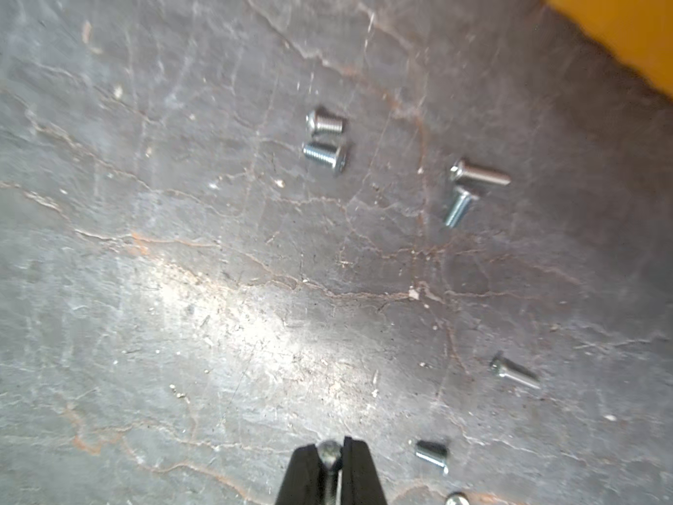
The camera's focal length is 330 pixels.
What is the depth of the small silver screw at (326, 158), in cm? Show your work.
True size ≈ 1.6 cm
Edges: (304, 155), (345, 161)
Size in the image = √((345 - 304)² + (161 - 155)²) = 41 px
Depth = focal length · true size / size in the image = 330 · 1.6 / 41 = 12.9 cm
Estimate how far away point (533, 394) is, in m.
0.15
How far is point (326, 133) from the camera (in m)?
0.13
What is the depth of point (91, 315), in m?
0.15
